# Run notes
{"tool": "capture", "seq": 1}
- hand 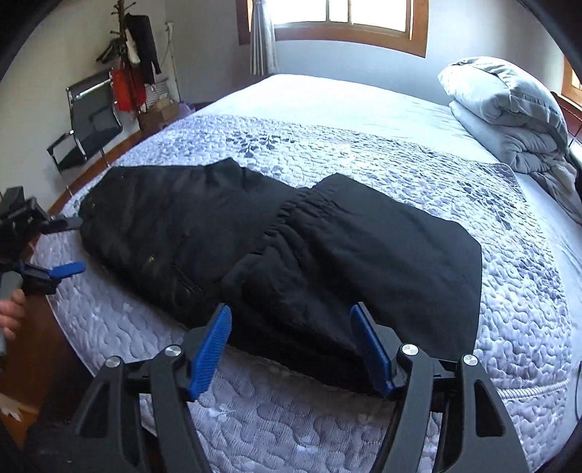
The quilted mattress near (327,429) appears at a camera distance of 15.4 cm.
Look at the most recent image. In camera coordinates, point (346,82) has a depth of 108.0 cm.
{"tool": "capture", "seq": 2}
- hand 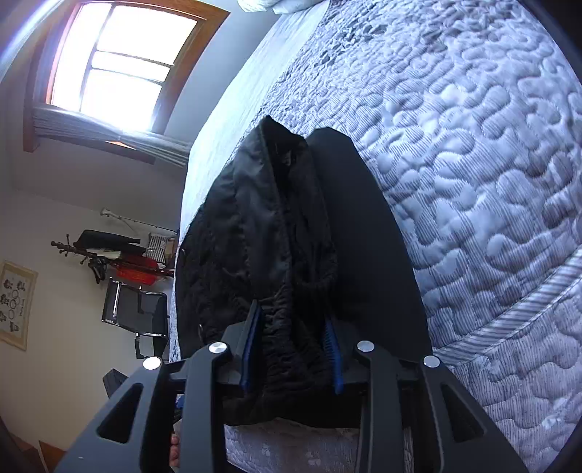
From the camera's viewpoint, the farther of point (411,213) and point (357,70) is point (357,70).
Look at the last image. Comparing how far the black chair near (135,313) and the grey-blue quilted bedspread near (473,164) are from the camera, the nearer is the grey-blue quilted bedspread.
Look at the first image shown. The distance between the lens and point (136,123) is 151.2 cm.
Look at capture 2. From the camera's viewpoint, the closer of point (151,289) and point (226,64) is point (226,64).
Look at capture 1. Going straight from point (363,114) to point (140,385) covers 92.7 cm.
